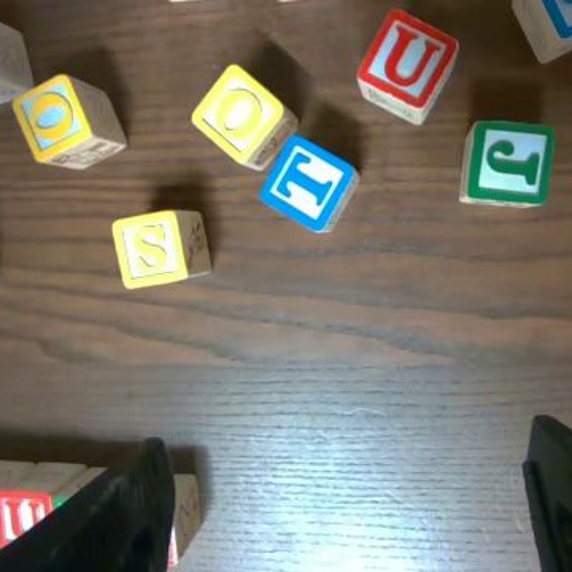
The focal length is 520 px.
Q: Which object has less sideways clearance from the picture's right border, the yellow-topped cube at pixel <164, 255> or the wooden cube at pixel <407, 65>?
A: The wooden cube
Q: If this image were shown on a transparent display and viewed from its front, is the wooden cube at pixel <407, 65> to the right or left of the yellow-topped cube at pixel <164, 255>?
A: Right
Q: When handing tools across in bottom-to-top image order, which of the yellow-topped cube at pixel <164, 255> or the wooden cube at pixel <407, 65> passes over last?
A: The wooden cube
